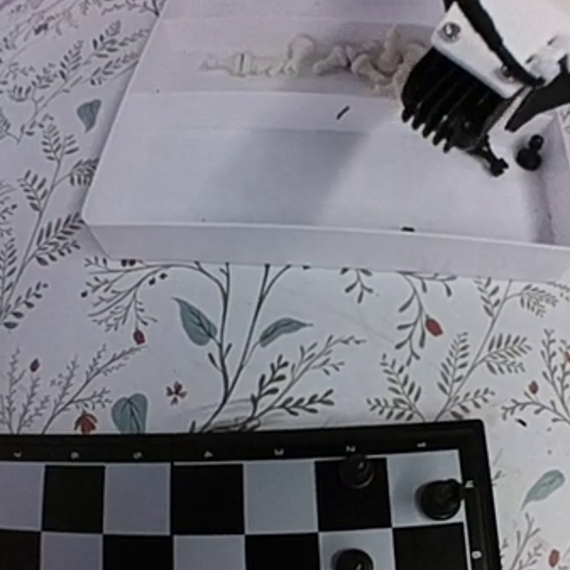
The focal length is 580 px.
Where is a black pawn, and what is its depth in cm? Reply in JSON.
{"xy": [442, 496], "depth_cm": 23.9}
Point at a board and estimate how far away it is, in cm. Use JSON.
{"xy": [88, 569], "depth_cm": 22.2}
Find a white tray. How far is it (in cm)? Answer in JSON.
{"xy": [224, 168], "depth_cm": 32.3}
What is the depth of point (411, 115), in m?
0.206
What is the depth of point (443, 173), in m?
0.334
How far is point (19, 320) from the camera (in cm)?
28.4
